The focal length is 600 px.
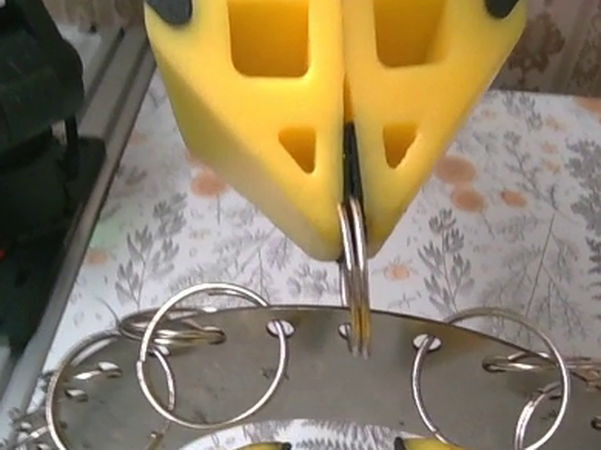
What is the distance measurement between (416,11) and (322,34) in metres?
0.01

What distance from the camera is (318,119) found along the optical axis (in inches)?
3.11

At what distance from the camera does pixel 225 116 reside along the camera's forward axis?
79 mm

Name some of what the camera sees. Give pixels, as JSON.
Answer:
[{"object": "keyring", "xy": [356, 284]}]

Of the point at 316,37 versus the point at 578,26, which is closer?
the point at 316,37

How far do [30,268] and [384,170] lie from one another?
0.35 meters

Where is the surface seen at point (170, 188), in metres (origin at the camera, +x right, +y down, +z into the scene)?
(-0.098, -0.027, 0.462)

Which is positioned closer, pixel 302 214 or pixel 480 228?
pixel 302 214

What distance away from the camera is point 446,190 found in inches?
18.95

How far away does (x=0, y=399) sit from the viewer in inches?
12.81

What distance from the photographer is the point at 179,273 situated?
398mm

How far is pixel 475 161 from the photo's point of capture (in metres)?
0.51

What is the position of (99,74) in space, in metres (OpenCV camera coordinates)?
(-0.189, -0.142, 0.582)

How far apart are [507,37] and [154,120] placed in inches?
18.82

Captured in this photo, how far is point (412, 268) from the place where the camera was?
0.41m

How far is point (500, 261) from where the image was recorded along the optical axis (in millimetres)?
424

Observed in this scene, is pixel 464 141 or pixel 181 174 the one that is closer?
pixel 181 174
